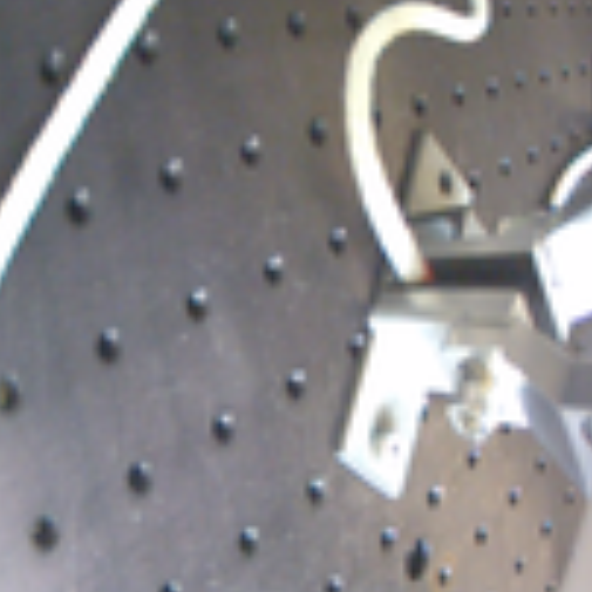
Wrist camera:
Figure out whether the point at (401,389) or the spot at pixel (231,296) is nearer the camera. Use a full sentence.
Between the spot at pixel (231,296) and the point at (401,389), the one that comes first in depth is the spot at pixel (231,296).
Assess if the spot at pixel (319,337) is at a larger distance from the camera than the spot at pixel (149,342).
yes
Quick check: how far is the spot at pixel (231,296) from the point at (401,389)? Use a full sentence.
A straight line from the spot at pixel (231,296) to the point at (401,389) would be 6.1 cm long.
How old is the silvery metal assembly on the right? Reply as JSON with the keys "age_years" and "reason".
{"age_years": null, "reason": "The age of the metal assembly can't be told from a photo."}
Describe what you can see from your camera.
A dark, flat panel with a regular grid of small holes fills most of the view. On the right is a group of shiny, silvery metal parts, with a curved whitish tube or cord running into it. Another pale, straight strand crosses the upper left corner.
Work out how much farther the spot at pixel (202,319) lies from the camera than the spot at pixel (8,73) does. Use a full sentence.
The depth of the spot at pixel (202,319) minus the depth of the spot at pixel (8,73) comes out to 2.8 cm.
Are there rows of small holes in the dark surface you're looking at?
Yes, the dark surface has rows of small holes across it.
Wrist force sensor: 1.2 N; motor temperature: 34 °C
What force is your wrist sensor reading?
My wrist force sensor is reading 1.2 N.
